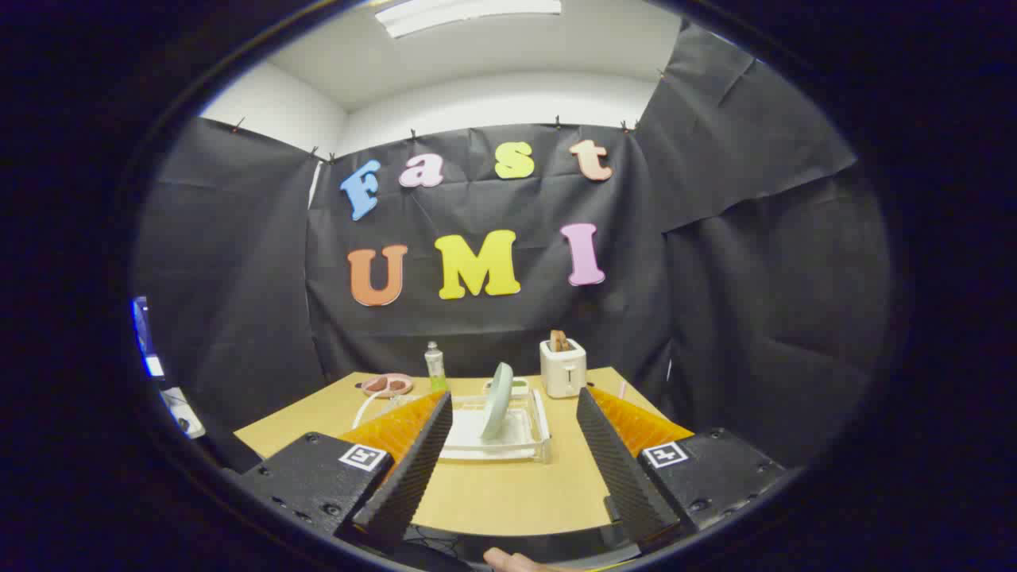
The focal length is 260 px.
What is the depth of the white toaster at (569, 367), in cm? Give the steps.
Real span ≈ 13.1 cm
Edge pixels: (541, 369), (586, 367)
Span in pixels = √((586 - 541)² + (369 - 367)²) = 45 px
Distance from the camera = focal length · real span / span in pixels = 260 · 13.1 / 45 = 75.7 cm
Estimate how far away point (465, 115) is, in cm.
109.0
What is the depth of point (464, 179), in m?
1.074
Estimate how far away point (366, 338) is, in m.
1.004
